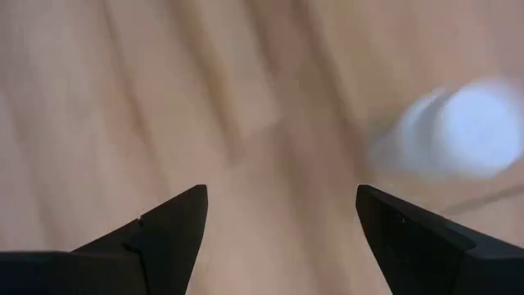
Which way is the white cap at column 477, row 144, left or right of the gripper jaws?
Right, I think.
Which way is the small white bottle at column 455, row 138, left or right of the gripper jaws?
Right, I think.
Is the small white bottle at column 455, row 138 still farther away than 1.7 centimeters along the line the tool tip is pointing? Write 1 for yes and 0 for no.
1
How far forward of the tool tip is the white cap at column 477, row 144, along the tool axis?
Close to 2.3 centimeters.
